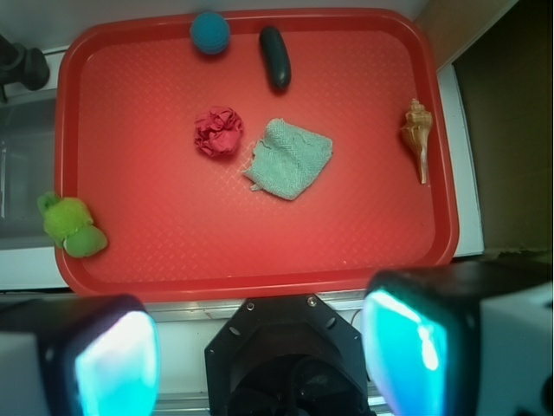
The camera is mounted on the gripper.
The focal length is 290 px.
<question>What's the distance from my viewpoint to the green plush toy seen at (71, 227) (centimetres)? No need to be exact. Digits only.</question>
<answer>27</answer>
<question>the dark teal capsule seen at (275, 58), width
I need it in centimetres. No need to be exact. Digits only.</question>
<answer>3</answer>
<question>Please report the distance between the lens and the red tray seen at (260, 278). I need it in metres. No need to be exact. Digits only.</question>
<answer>0.29</answer>
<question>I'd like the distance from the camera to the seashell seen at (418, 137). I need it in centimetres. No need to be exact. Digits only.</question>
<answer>29</answer>
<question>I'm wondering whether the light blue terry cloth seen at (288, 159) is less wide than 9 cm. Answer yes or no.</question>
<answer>yes</answer>
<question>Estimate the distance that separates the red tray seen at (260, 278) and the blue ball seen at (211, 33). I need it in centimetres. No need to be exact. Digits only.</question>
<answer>26</answer>
